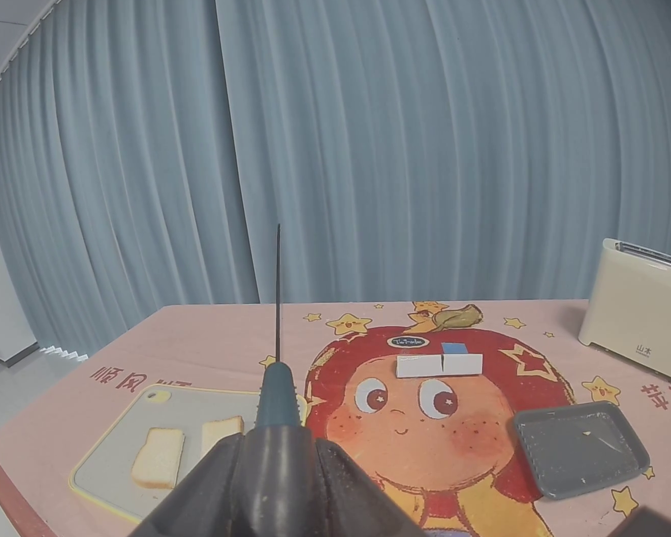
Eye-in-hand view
**Does the bread at (159, 456) or pixel (375, 393) sit farther from the camera? Tell me briefly.**
Pixel (375, 393) is more distant.

**Check if pixel (139, 369) is closer to camera than pixel (261, 270). Yes or no?**
yes

**Depth of pixel (452, 396) from the viewer? Tell me briefly.**
Estimated at 0.30 m.

**Would you say pixel (127, 348) or pixel (287, 227) is farther from the camera? Tell me briefly.**
I'd go with pixel (287, 227).

**How far is pixel (149, 169) from me, looking through this camera? Tell me briefly.**
About 1.04 m from the camera.

**How far apart are pixel (287, 227) and the bread at (159, 456) in real space, point to point? Tell me briefly.**
I get 0.95 m.

**Compute the norm of the vector from pixel (139, 369) to pixel (261, 270). Tell me briefly.**
It comes to 0.74 m.

**How far is pixel (375, 393) from pixel (149, 169)? Tell me briefly.**
Somewhere around 1.34 m.

